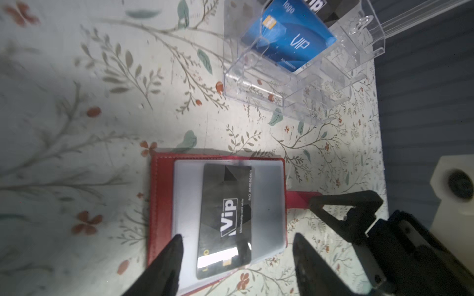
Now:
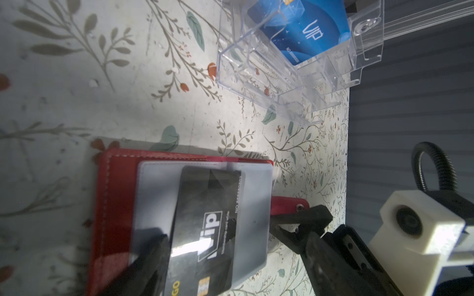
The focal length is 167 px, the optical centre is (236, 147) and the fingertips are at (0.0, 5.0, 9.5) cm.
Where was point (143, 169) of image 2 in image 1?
[177, 165]
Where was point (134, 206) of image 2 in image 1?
[173, 192]
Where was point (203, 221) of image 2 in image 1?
[222, 205]
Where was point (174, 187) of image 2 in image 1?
[199, 179]
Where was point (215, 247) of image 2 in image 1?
[234, 226]
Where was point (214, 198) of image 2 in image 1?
[230, 188]
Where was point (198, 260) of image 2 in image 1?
[221, 235]
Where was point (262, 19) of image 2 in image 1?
[252, 43]
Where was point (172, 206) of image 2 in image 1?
[199, 193]
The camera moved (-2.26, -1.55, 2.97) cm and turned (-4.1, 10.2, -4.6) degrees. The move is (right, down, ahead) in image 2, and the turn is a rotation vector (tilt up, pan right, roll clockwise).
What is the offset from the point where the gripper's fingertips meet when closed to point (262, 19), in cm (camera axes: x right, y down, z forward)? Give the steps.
Same point in image 1: (252, 43)
Lens distortion: small
Corrected for the turn = (252, 43) rotated by (4.1, -10.2, 4.6) degrees = (231, 27)
Disparity in x = 231 - 262 = -31 px
Pixels from centre = 231 - 236 = -5 px
Depth = (focal length × move right - pixels from centre × move ahead) / disparity = (167 × (-2.26) - (-5) × 2.97) / (-31) = (-377.42 - (-14.85)) / (-31) = -362.57 / (-31) = 11.7 cm
Right of the camera ≈ 1.8 cm
Down from the camera ≈ -8.5 cm
From the fingertips = (right, down, depth) - fingertips = (1.8, -8.5, 11.7) - (0.0, 5.0, 9.5) = (1.8, -13.5, 2.2) cm
Between the fingers? no
